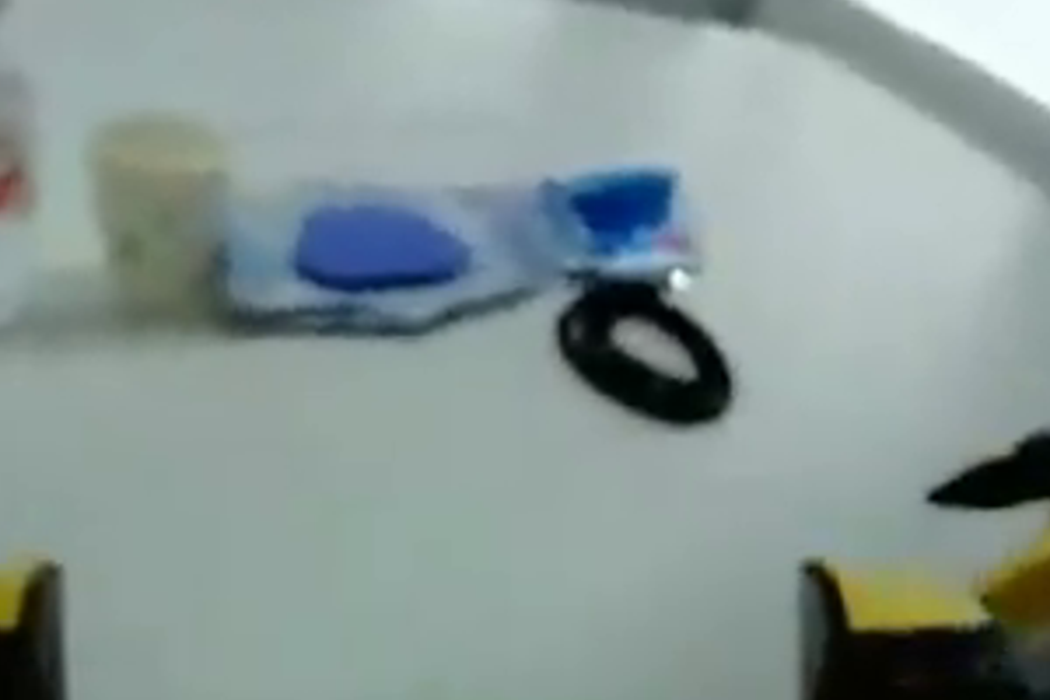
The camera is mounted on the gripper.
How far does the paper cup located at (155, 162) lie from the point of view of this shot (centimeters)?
31.7 cm
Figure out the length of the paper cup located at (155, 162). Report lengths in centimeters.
9.7 cm
